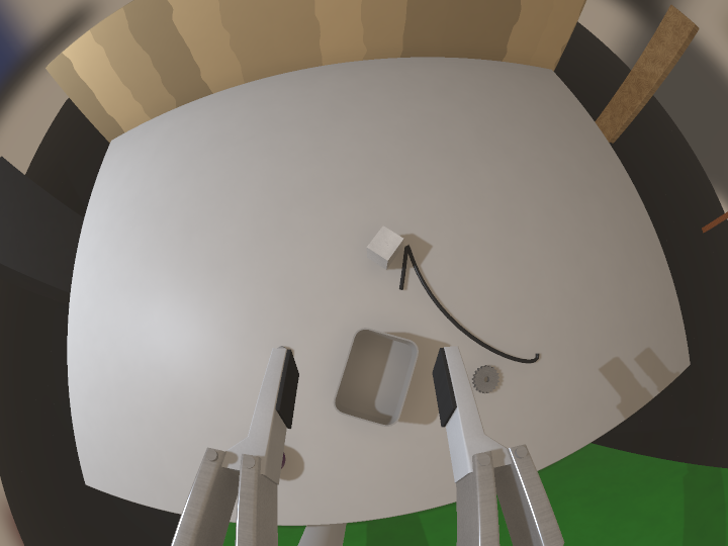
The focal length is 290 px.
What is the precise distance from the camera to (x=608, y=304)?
39.0 cm

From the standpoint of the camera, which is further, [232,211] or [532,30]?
[532,30]

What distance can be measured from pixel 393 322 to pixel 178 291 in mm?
360

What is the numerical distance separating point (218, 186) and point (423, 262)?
1.303 feet

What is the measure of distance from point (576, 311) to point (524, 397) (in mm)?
175

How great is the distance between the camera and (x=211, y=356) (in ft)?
1.261

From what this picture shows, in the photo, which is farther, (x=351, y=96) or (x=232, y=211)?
(x=351, y=96)

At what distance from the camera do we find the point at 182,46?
421mm

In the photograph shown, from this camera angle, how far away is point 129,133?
22.41 inches

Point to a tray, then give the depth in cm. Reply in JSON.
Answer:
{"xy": [376, 377], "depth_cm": 37.0}

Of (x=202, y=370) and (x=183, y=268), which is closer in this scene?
(x=202, y=370)

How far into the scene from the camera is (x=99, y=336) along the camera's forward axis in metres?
0.392

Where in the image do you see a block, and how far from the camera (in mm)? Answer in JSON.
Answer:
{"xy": [384, 247], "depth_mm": 391}

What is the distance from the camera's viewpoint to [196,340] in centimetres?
39.2

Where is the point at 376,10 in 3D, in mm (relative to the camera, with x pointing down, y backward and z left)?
(-599, -462, -29)

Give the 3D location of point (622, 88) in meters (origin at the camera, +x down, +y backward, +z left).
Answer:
(-1.349, -1.164, -1.889)

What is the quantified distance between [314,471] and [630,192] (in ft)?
2.875

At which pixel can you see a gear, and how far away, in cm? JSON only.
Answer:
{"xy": [482, 375], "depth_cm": 36.1}

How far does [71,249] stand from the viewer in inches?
44.73

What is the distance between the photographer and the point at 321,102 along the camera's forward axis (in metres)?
0.543
